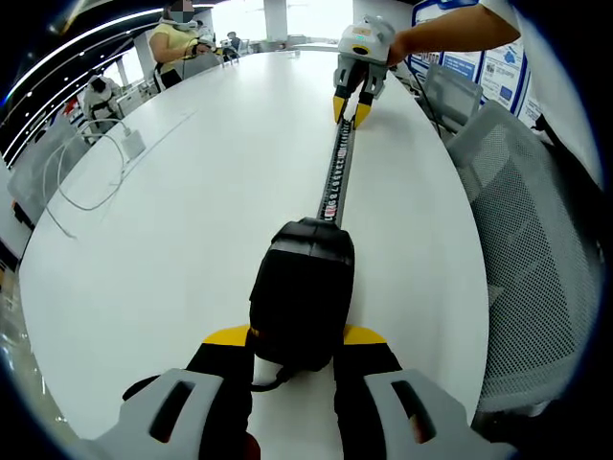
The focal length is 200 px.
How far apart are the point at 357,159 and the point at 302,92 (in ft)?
1.075

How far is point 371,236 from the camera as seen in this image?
0.193m

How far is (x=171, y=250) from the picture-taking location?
18.9 centimetres

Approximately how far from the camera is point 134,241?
195mm

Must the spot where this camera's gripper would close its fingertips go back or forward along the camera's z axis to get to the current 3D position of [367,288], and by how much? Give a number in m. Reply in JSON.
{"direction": "forward", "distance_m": 0.047}

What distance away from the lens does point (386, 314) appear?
149mm

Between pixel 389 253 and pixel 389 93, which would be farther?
pixel 389 93

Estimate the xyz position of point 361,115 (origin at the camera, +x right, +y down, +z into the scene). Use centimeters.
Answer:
(10.1, -19.8, 29.0)

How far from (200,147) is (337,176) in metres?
0.243

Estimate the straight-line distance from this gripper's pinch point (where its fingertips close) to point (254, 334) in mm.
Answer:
40

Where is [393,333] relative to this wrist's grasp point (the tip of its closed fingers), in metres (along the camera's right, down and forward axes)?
(0.072, 0.024, 0.025)

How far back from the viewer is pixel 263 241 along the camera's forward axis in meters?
0.194

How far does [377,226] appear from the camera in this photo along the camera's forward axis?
20.0 cm

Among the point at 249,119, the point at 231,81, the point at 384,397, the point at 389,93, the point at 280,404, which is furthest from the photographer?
the point at 231,81

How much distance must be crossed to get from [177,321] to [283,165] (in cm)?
22.1

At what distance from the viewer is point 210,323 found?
0.493ft

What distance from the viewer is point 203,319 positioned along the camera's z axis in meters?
0.152

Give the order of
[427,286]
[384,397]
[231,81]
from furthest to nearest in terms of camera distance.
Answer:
[231,81], [427,286], [384,397]

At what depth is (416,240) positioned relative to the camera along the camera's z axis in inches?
7.47

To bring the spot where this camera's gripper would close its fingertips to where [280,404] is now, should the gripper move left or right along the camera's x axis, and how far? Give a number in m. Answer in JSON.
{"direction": "left", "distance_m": 0.019}

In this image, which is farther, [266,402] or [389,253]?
[389,253]

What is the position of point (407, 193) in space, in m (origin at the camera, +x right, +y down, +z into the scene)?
(0.133, -0.051, 0.227)

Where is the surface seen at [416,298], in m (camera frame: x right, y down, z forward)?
(0.104, 0.059, 0.157)

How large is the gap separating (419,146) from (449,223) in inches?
6.76

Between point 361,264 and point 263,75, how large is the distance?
79.0cm

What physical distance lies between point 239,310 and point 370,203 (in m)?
0.173

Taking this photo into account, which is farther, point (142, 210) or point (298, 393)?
point (142, 210)
